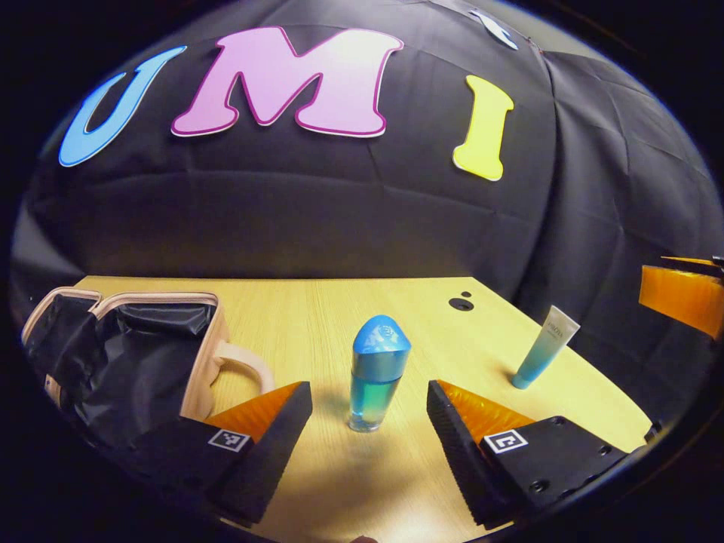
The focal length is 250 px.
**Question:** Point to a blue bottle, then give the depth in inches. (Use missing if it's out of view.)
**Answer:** column 376, row 373, 5.3 inches

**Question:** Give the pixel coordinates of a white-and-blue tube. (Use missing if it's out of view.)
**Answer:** column 543, row 347

